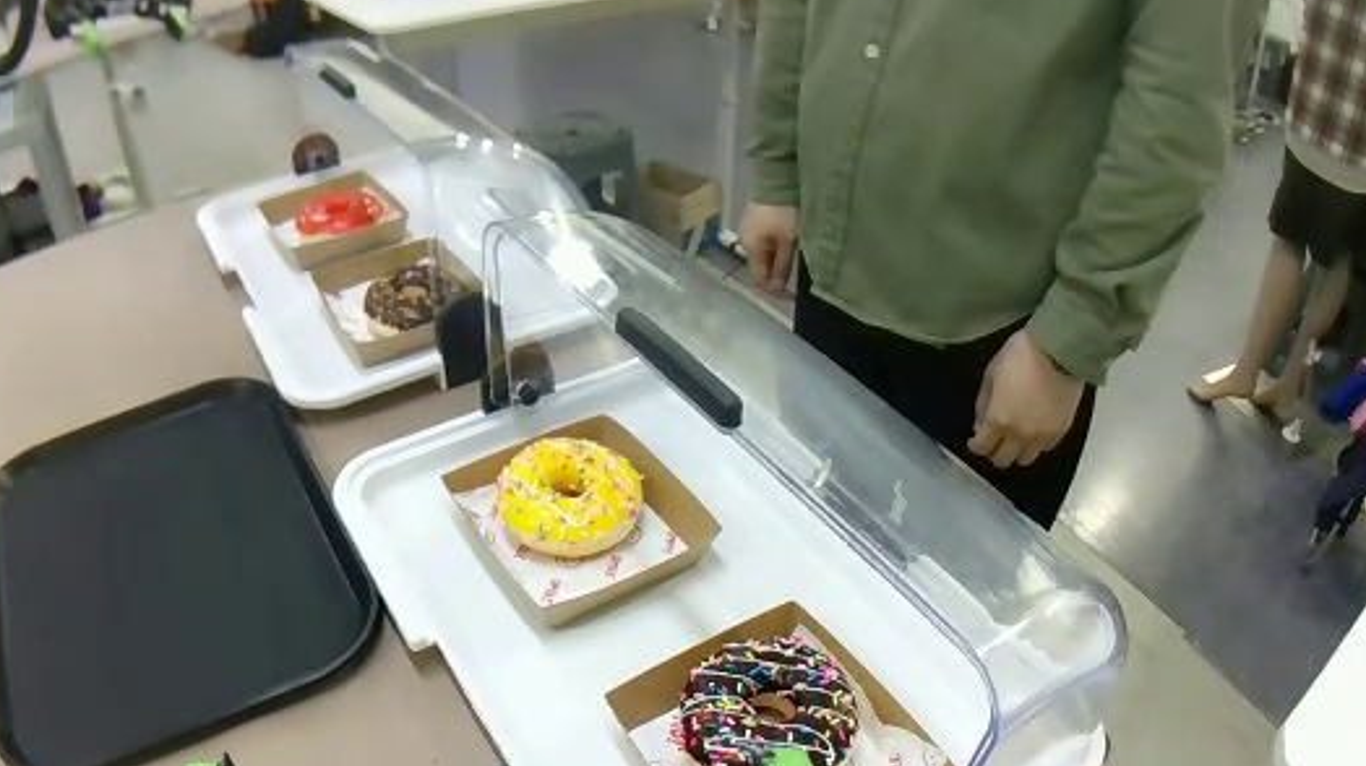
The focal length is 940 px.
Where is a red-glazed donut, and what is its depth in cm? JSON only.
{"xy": [355, 209], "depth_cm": 94.2}
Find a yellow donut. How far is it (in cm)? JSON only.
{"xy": [569, 496], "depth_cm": 61.7}
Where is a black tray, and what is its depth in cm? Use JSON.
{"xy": [175, 582], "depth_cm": 60.7}
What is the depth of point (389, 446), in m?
0.663
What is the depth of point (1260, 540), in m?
1.543
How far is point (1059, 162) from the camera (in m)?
0.596
